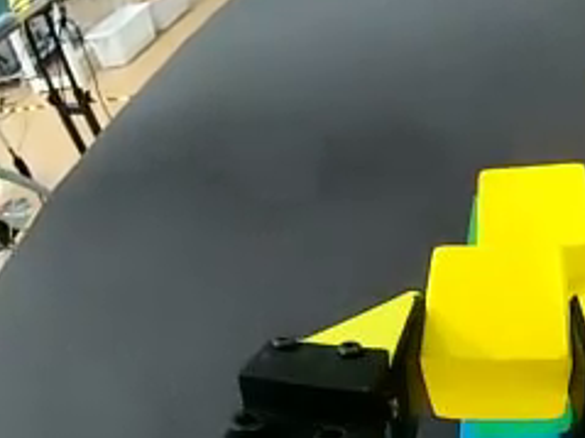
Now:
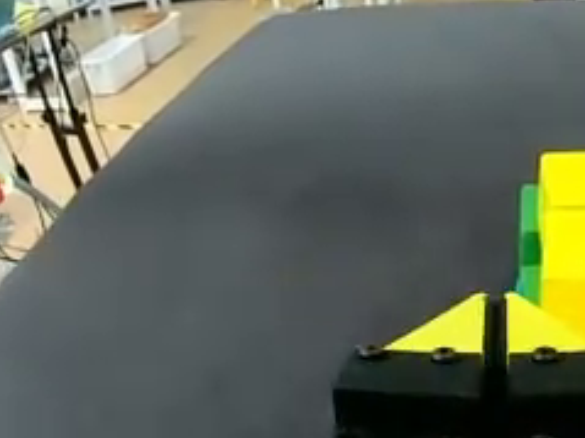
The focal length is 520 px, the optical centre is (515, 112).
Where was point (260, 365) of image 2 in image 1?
[218, 386]
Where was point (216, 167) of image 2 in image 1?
[186, 157]
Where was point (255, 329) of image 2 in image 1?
[214, 344]
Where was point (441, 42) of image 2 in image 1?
out of view
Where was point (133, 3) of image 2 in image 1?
out of view
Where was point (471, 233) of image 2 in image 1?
[442, 227]
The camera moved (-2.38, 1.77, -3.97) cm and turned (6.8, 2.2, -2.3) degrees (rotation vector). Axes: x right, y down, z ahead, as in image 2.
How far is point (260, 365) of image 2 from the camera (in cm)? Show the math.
In image 1: (218, 386)
Lens distortion: too large to triangulate
Estimated depth ≈ 19.1 cm
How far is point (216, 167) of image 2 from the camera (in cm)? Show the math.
In image 1: (186, 157)
Lens distortion: too large to triangulate
Estimated depth ≈ 33.2 cm
